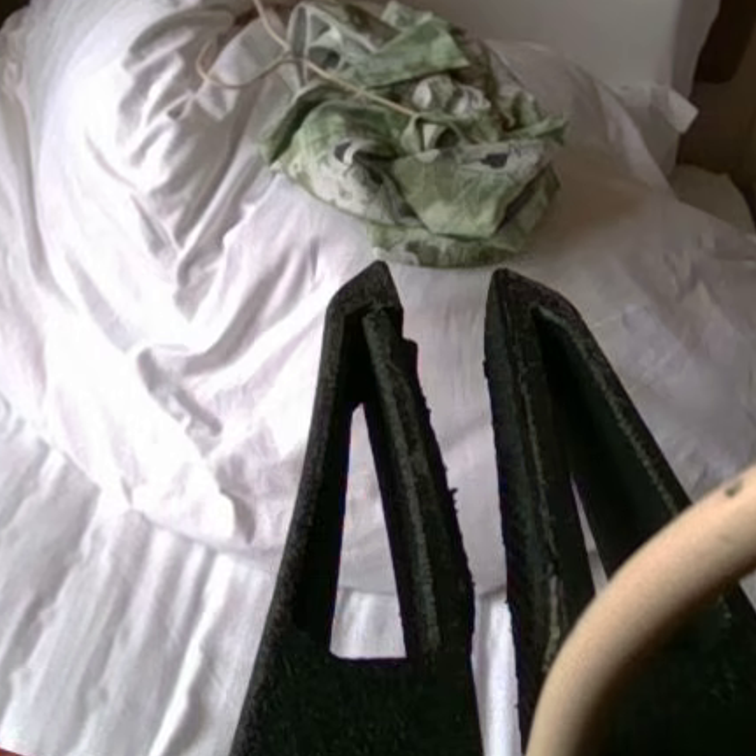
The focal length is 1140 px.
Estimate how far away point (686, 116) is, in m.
1.50
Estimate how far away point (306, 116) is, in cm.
97.8
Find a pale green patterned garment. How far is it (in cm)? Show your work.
Pixel: (441, 176)
Edge pixels: (288, 34), (532, 229)
Size in pixels = √((532 - 288)² + (229 - 34)²) = 312 px
Actual size ≈ 28.2 cm
Depth = focal length · actual size / size in pixels = 1140 · 28.2 / 312 = 103.0 cm
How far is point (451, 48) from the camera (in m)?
1.02
